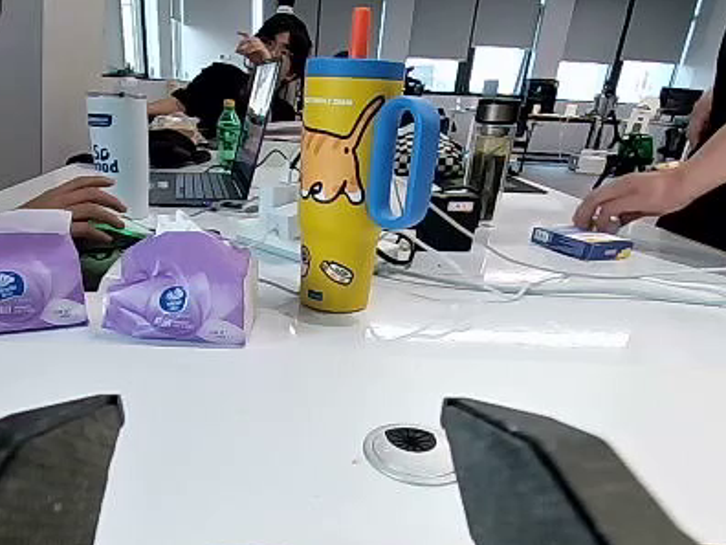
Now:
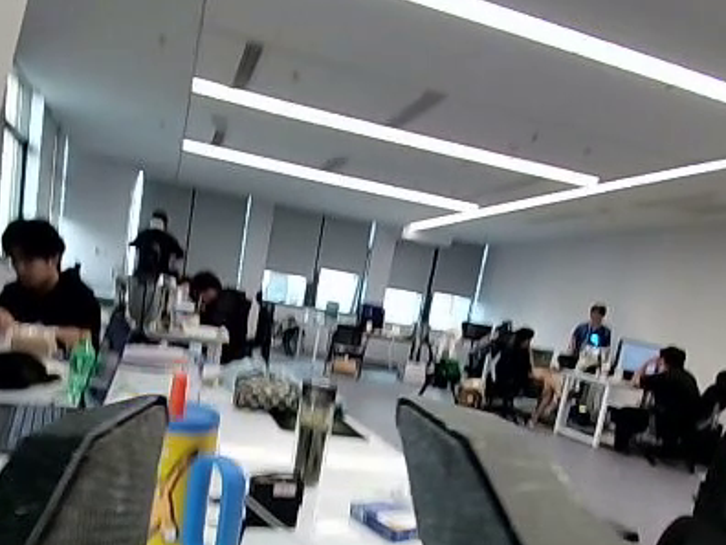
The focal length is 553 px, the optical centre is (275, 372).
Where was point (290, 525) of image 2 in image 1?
[467, 239]
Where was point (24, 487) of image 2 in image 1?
on the gripper
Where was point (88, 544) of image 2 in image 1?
on the gripper
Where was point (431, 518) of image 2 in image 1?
on the gripper
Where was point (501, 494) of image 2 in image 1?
on the gripper
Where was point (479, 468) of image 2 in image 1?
on the gripper
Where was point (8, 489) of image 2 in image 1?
on the gripper
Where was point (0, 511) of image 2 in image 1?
on the gripper
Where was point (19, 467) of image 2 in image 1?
on the gripper
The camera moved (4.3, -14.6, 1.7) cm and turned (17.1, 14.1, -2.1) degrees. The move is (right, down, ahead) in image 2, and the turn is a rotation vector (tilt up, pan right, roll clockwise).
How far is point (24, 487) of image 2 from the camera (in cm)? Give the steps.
Same point in image 1: it moves with the camera, so can't triangulate
Depth by eye: about 6.4 cm
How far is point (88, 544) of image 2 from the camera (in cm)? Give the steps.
Same point in image 1: it moves with the camera, so can't triangulate
Depth by eye: about 6.8 cm
